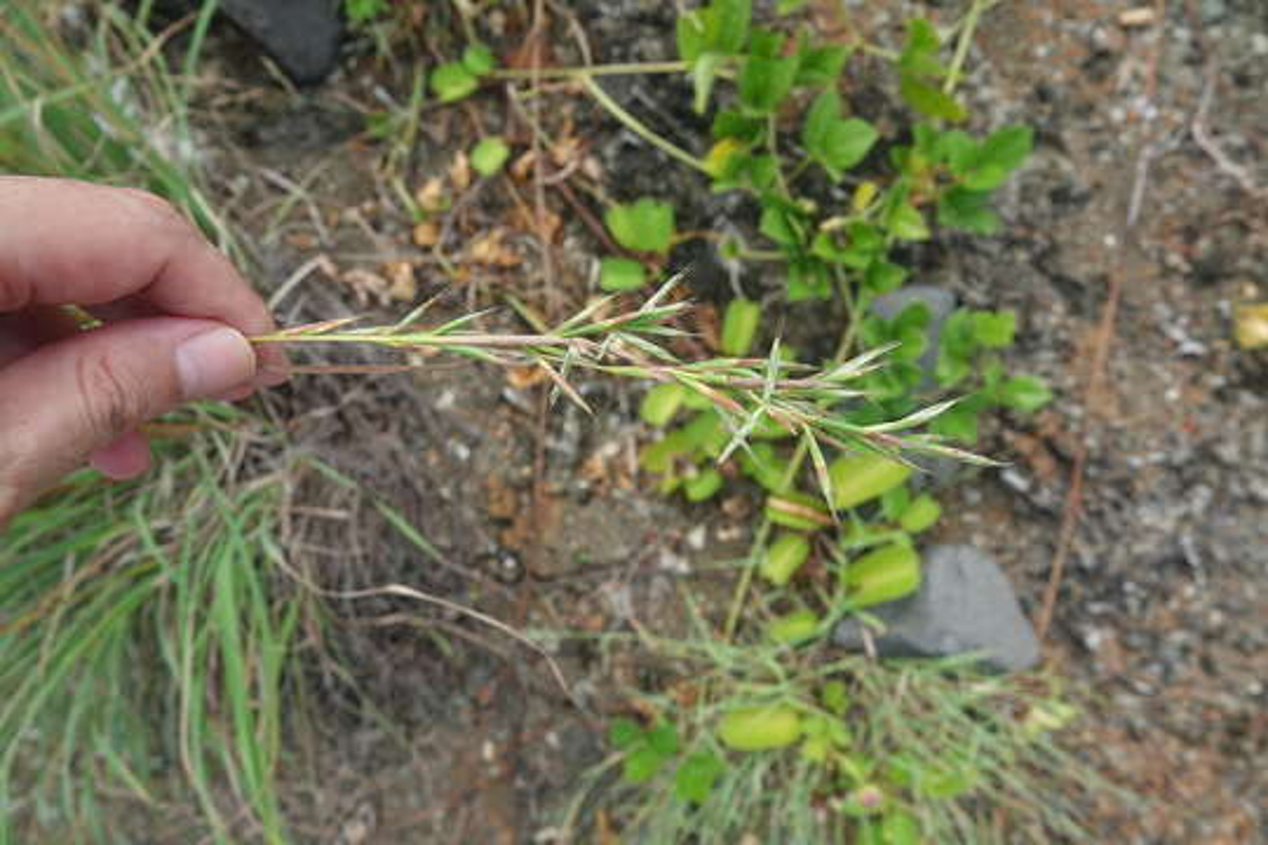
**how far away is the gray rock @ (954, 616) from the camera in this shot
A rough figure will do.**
Somewhere near 59 centimetres.

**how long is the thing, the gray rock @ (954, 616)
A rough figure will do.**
Roughly 9 centimetres.

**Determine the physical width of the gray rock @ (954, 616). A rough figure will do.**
6 centimetres wide.

